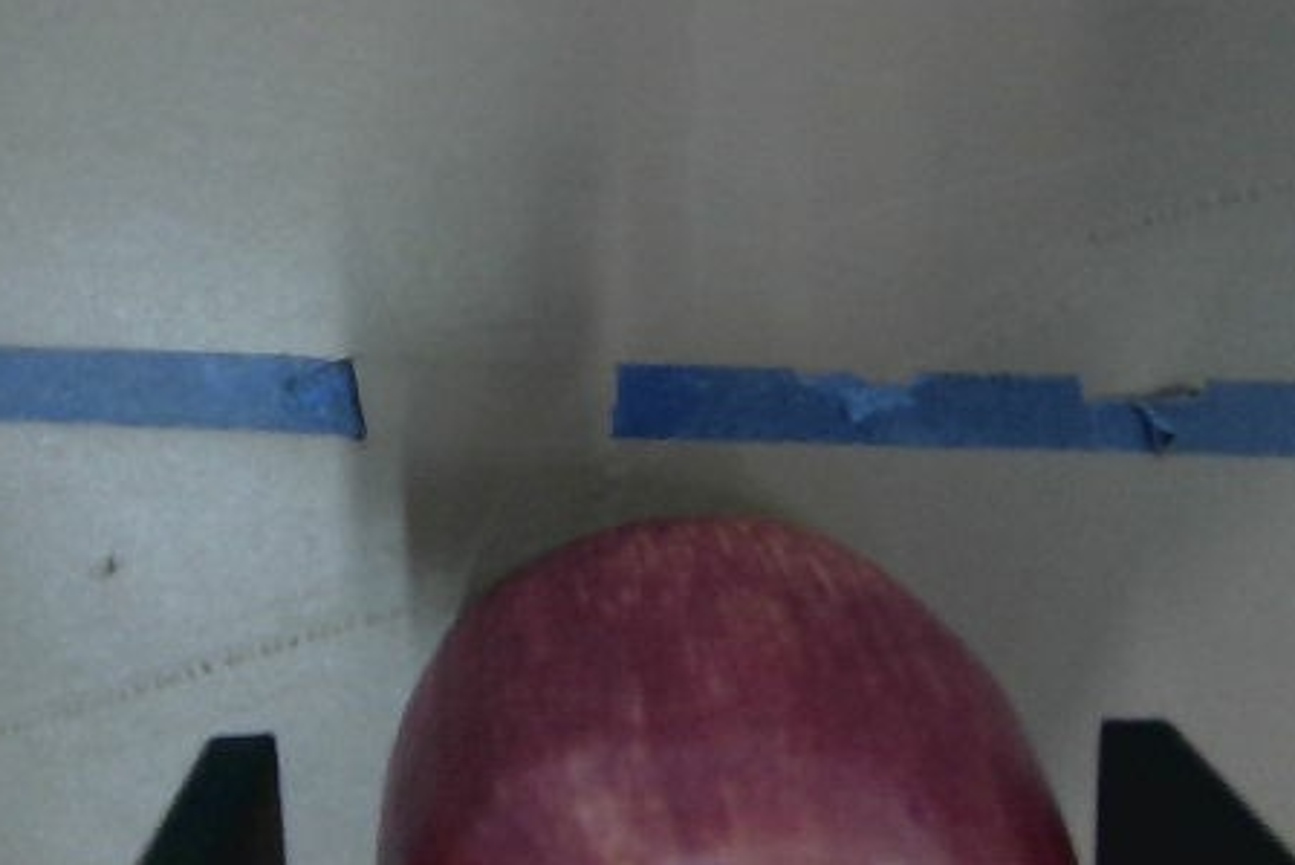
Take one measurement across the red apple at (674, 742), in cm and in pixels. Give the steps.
Actual span ≈ 7.0 cm
Edges: (400, 742), (1024, 742)
Span in pixels = 1024 − 400 = 624 px
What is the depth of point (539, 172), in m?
0.166
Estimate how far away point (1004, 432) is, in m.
0.173
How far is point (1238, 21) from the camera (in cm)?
16.3
